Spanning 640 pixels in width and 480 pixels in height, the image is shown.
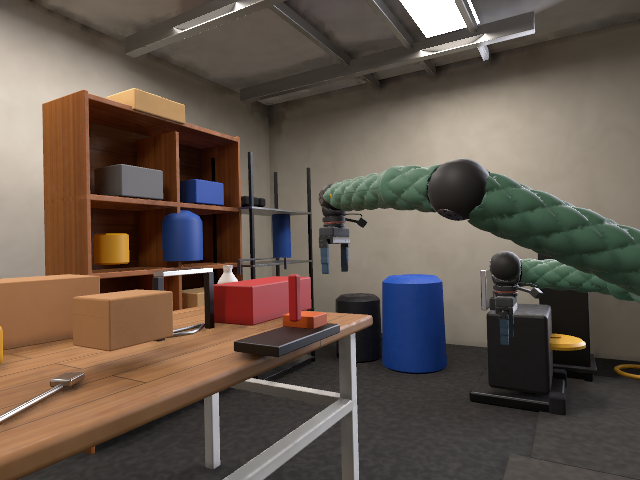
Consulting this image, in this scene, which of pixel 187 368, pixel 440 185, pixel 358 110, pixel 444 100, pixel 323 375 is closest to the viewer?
pixel 440 185

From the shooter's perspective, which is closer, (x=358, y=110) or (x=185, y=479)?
(x=185, y=479)

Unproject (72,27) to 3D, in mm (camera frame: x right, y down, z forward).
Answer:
(-2171, -1864, 3757)

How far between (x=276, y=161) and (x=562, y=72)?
359.9 centimetres

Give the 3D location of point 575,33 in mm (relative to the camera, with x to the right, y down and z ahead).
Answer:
(2535, -2048, 4249)

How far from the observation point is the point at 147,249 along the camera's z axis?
3187mm

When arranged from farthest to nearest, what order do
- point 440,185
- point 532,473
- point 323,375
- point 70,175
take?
point 323,375
point 70,175
point 532,473
point 440,185

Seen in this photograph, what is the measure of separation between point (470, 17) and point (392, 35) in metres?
0.784

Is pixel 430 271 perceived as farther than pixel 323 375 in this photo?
Yes

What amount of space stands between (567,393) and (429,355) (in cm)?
106.8

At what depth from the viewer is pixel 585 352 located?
3.486 meters

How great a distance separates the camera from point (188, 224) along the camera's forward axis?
9.861ft

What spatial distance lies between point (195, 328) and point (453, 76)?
4.356 meters

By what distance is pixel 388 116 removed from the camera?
5.259 metres

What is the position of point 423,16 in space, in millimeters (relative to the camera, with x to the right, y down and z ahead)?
(918, -1983, 3800)

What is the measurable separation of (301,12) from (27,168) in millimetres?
2611

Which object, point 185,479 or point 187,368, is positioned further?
point 185,479

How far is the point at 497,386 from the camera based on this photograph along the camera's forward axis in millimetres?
3070

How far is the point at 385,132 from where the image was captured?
5279 millimetres

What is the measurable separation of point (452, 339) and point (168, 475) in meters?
3.518

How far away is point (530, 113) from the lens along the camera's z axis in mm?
4467

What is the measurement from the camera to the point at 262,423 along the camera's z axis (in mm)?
2824

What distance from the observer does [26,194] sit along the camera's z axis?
340.1cm
